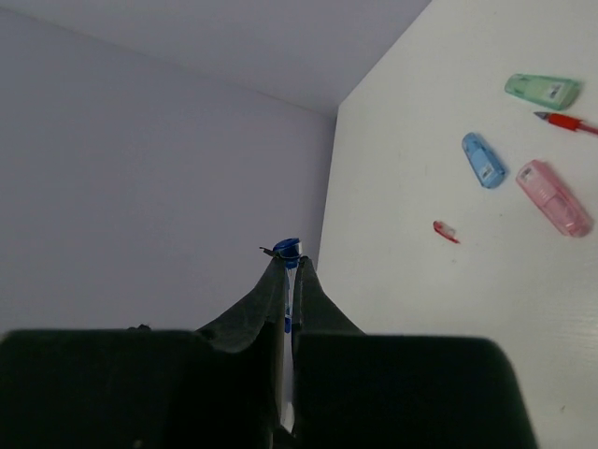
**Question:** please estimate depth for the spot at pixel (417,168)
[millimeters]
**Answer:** 539

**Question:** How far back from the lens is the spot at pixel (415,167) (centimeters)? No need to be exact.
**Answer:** 55

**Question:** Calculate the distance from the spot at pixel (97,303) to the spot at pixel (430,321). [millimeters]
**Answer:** 617

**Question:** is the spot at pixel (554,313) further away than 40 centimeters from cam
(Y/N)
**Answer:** N.

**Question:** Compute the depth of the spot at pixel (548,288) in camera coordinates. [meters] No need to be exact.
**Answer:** 0.31

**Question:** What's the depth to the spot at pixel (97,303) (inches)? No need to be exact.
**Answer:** 28

